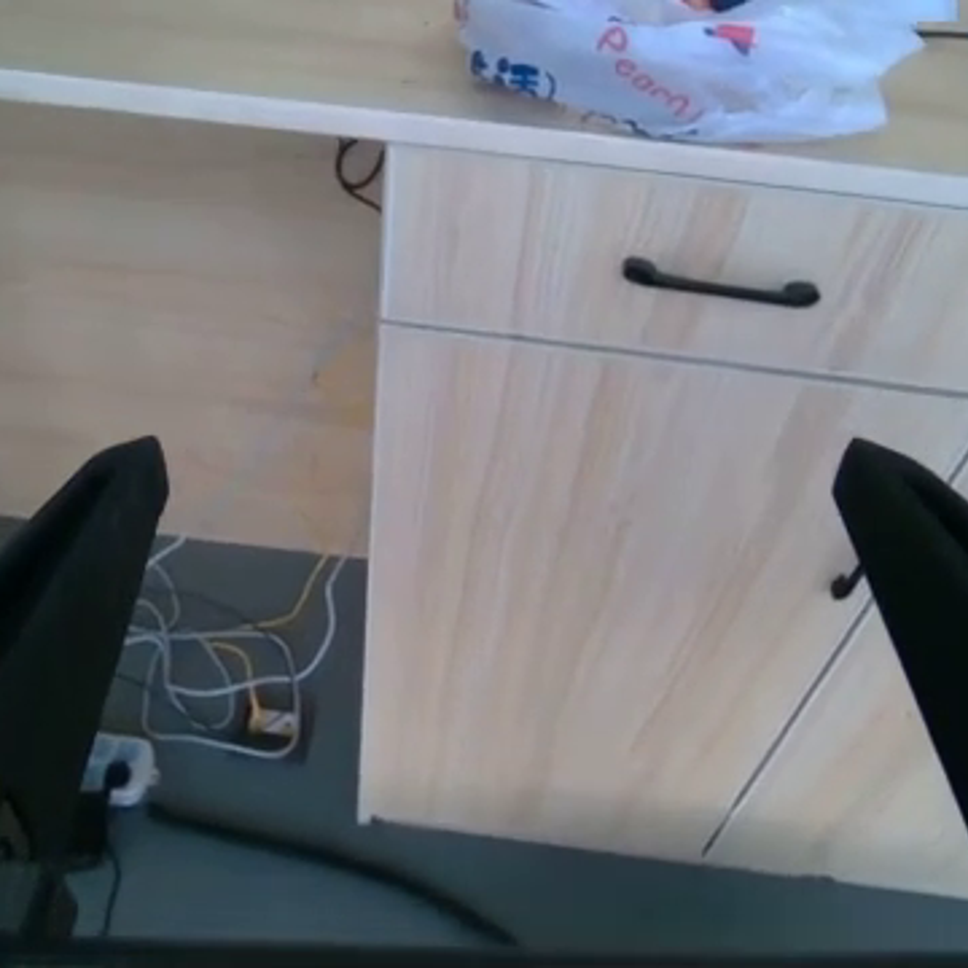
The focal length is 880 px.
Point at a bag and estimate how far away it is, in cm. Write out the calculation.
Position in the image: (762, 71)
Edges: (471, 71), (885, 71)
Span in pixels = 885 − 471 = 414 px
Real span ≈ 23.4 cm
Depth = focal length × real span / span in pixels = 880 × 23.4 / 414 = 49.7 cm
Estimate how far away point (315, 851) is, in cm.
113.5
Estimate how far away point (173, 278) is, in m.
1.13
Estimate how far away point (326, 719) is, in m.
1.26
